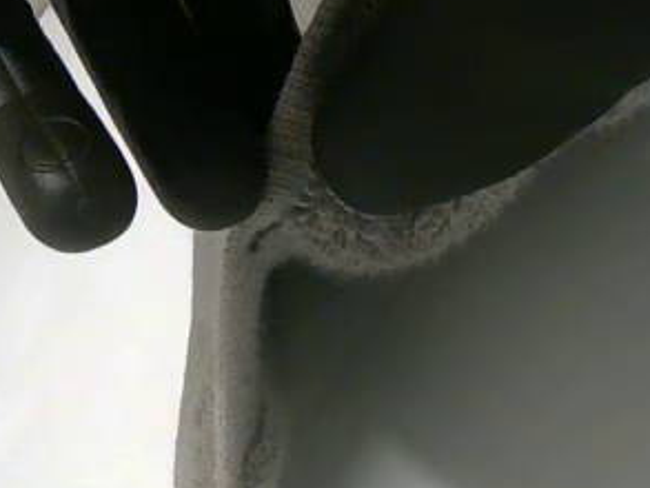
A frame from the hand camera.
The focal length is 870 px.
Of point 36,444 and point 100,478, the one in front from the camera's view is point 100,478.
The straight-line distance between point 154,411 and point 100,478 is 2.7 centimetres.
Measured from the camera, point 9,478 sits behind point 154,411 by 4.9 centimetres.
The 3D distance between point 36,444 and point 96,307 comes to 5.2 centimetres.
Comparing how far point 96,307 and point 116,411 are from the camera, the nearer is point 116,411.
